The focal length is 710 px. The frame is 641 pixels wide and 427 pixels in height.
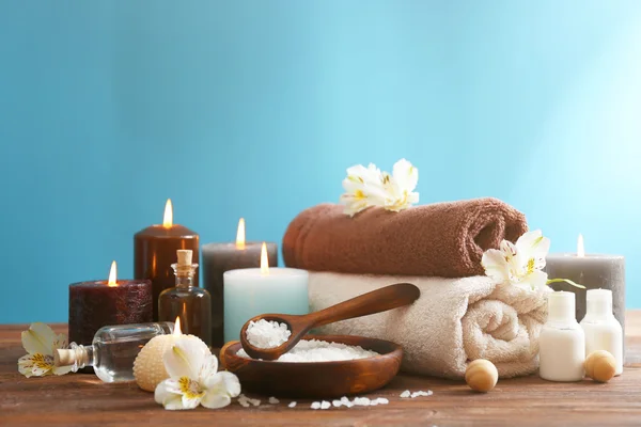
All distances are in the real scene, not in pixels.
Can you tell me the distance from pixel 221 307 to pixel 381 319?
28cm

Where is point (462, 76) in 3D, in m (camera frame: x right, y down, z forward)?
(0.33, -0.32, 1.65)

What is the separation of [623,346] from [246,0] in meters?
1.09

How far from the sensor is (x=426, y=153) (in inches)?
64.8

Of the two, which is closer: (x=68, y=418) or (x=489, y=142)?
(x=68, y=418)

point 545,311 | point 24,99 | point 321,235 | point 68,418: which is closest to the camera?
point 68,418

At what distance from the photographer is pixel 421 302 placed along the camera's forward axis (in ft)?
2.73

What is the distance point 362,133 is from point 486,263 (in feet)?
2.86

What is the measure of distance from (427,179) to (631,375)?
2.88 feet

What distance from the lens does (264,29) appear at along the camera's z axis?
159cm

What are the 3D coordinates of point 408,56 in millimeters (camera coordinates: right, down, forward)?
(201, -360, 1634)

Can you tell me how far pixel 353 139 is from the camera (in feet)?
5.38

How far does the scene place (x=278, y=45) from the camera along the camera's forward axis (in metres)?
1.60

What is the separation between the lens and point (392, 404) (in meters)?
0.69

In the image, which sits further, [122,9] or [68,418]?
[122,9]

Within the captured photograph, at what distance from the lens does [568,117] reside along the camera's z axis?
5.49 ft

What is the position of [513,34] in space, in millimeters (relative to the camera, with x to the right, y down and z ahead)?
(443, -411, 1641)

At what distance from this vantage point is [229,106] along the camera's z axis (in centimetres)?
160

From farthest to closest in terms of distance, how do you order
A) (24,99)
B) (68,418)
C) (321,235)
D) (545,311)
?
(24,99) → (321,235) → (545,311) → (68,418)

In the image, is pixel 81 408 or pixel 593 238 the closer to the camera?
pixel 81 408

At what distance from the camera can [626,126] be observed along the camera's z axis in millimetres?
1675

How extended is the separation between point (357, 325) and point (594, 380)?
29 centimetres

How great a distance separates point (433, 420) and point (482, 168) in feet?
3.62
